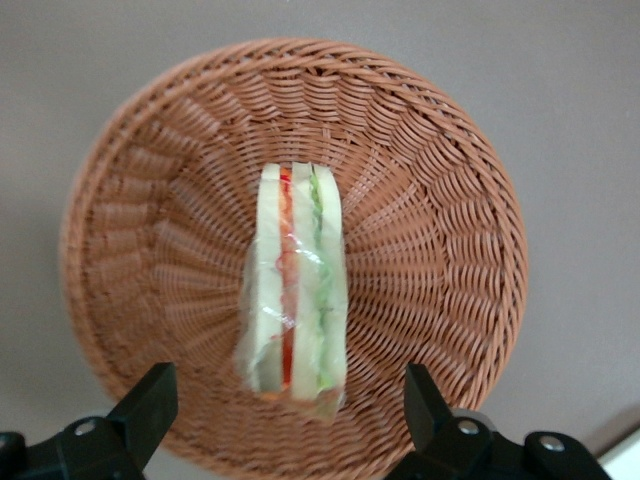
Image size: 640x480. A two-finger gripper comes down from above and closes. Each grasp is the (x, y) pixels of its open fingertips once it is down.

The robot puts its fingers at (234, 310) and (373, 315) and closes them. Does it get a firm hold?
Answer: Yes

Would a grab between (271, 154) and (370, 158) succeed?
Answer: No

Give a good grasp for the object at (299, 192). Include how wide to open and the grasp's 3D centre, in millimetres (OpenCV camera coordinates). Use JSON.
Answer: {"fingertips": [[243, 306], [363, 316]], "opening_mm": 63, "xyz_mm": [-10, 34, 202]}

